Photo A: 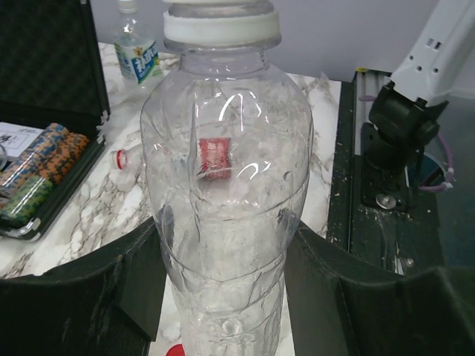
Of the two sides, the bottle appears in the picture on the left.
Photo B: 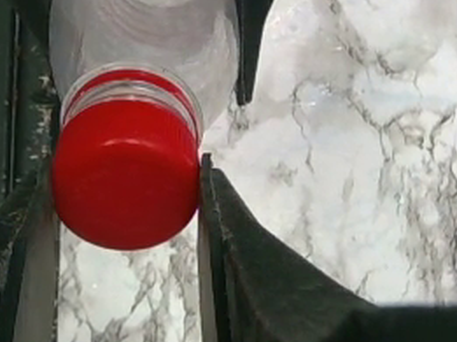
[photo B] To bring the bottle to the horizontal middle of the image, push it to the right.
